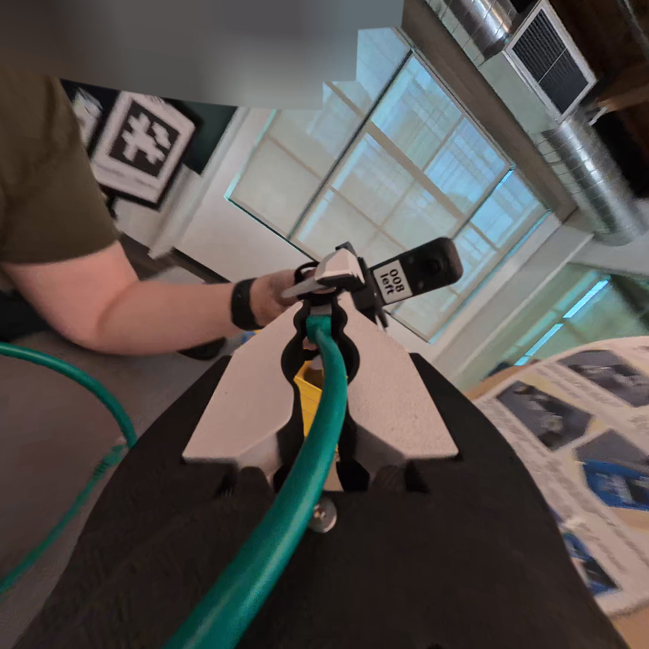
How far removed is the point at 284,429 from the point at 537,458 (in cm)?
46.6

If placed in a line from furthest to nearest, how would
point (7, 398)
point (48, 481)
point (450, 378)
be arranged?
point (450, 378), point (7, 398), point (48, 481)

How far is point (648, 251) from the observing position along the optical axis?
2.42 m

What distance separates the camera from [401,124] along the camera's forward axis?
8.760ft

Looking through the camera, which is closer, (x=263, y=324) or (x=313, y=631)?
(x=313, y=631)

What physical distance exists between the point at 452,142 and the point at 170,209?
2839mm

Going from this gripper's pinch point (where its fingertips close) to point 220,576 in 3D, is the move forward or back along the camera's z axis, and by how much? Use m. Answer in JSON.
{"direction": "back", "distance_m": 0.111}

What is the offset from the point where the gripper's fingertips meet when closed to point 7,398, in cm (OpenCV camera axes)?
(-29.9, 8.1, 10.4)

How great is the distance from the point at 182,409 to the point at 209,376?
14mm

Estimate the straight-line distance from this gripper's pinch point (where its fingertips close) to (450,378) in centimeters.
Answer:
356.8

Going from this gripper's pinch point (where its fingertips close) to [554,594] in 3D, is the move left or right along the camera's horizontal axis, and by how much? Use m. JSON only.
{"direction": "right", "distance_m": 0.038}

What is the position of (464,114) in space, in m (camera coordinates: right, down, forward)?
(1.391, -2.082, 2.703)

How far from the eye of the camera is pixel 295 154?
8.687ft

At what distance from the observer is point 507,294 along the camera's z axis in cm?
325.2

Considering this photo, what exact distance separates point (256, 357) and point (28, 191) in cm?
31.6

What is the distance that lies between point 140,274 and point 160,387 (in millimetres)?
2070

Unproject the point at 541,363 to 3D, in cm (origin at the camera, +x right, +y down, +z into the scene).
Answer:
(38.3, 6.9, 48.2)

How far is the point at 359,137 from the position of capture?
266.6 centimetres

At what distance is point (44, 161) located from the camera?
24.8 cm

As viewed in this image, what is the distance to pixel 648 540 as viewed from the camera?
0.905 ft

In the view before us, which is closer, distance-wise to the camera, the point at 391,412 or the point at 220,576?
the point at 220,576

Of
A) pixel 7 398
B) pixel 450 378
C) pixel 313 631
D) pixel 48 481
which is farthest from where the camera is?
pixel 450 378

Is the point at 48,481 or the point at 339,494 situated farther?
the point at 48,481

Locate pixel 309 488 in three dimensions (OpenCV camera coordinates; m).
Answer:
(-0.003, 0.029, 0.048)

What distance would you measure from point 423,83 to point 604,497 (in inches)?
133.51

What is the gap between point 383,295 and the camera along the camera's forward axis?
11.48 inches

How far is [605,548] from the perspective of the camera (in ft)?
0.94
